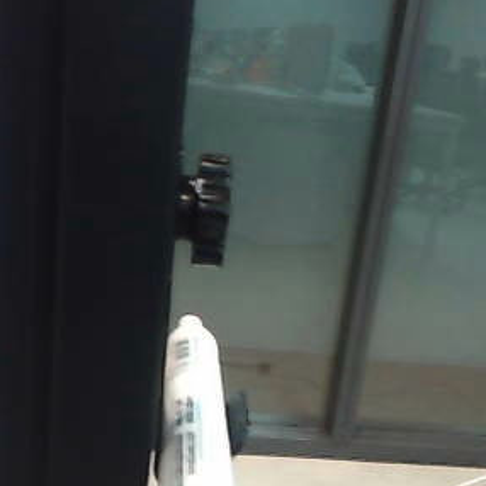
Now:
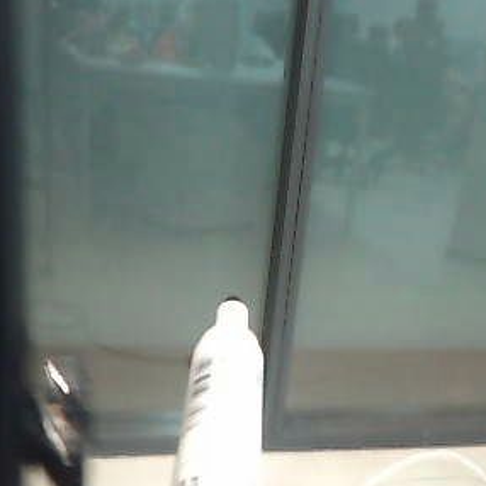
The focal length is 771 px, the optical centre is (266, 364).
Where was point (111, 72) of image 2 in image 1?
[207, 93]
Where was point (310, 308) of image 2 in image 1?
[387, 326]
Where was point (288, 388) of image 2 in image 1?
[360, 398]
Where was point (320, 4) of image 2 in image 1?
[410, 31]
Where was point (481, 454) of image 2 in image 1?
out of view
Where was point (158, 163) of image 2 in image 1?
[247, 181]
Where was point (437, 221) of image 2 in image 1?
out of view
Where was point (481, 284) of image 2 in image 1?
out of view
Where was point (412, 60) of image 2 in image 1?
out of view
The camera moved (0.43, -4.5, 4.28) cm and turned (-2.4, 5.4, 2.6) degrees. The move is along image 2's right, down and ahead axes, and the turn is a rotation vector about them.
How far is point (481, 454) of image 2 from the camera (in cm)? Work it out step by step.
Match in image 1: out of view, so can't triangulate
Depth by eye ≈ 204.4 cm
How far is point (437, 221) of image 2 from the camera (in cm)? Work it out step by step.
Match in image 1: out of view, so can't triangulate
Depth by eye ≈ 180.4 cm
